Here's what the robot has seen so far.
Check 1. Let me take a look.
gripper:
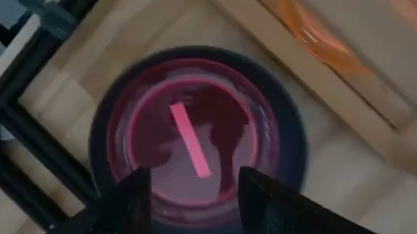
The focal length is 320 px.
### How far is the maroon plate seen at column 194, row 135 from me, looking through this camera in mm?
About 306 millimetres.

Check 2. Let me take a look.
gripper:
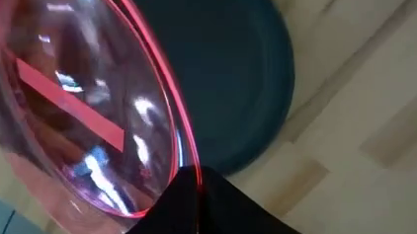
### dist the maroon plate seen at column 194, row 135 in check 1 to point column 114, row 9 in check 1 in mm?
Around 143 millimetres, point to point.

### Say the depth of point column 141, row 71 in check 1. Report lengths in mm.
The depth is 284 millimetres.

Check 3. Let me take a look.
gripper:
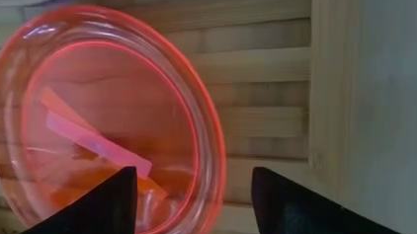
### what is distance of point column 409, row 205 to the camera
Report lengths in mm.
That's 152 millimetres.

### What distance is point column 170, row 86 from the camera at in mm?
Looks like 159 millimetres.

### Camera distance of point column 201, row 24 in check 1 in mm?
The depth is 299 millimetres.

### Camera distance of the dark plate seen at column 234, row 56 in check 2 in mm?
It's about 259 millimetres away.

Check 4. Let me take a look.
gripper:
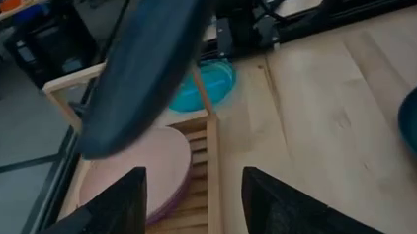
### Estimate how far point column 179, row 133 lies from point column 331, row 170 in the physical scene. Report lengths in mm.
225 millimetres

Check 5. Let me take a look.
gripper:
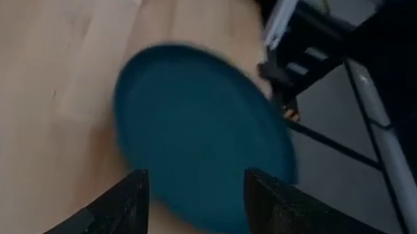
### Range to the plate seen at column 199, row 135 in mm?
317 millimetres or so.

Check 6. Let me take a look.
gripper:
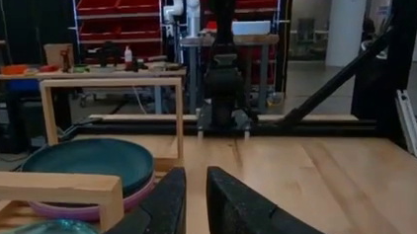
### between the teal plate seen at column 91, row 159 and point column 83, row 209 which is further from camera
That would be the teal plate seen at column 91, row 159.

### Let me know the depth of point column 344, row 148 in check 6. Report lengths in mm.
It's roughly 694 millimetres from the lens.

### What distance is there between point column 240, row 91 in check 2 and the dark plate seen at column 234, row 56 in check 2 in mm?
They're about 29 millimetres apart.

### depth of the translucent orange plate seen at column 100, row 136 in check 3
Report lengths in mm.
It's about 178 millimetres away.

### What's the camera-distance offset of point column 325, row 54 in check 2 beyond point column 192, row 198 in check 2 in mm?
Estimated 171 millimetres.

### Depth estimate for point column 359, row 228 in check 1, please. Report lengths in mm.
Roughly 69 millimetres.

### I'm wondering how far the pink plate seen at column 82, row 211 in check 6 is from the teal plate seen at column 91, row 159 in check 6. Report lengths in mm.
About 141 millimetres apart.

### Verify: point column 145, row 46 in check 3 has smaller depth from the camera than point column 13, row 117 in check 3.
Yes

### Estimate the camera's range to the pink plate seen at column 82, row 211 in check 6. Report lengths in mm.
About 386 millimetres from the camera.

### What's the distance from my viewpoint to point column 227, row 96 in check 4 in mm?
612 millimetres from the camera.

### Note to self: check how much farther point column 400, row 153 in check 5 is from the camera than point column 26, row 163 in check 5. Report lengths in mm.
About 2169 millimetres further away.

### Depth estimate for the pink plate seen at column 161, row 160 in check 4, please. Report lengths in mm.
It's 509 millimetres away.

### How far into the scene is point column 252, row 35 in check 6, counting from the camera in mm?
2657 millimetres from the camera.

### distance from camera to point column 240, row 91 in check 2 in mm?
Roughly 268 millimetres from the viewpoint.

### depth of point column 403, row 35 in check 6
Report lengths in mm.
Roughly 704 millimetres from the viewpoint.

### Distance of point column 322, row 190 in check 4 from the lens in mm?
Depth: 415 millimetres.

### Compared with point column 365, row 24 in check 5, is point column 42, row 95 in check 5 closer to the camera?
Yes

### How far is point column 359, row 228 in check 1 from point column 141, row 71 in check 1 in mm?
They're about 242 millimetres apart.

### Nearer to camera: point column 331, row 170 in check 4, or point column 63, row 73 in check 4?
Point column 331, row 170 in check 4, I think.

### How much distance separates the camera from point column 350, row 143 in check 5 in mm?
Close to 2333 millimetres.

